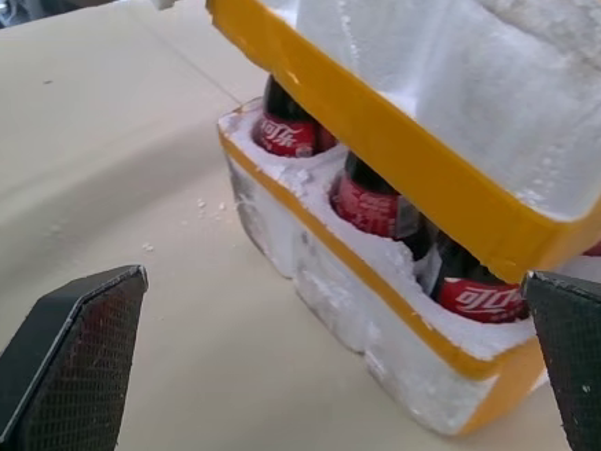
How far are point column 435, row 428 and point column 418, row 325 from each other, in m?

about 0.078 m

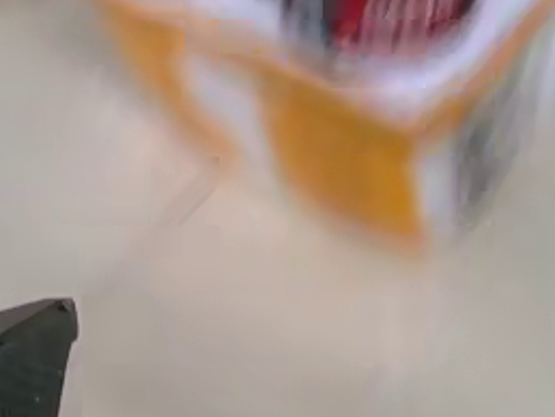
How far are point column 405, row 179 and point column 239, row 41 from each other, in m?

about 0.068 m

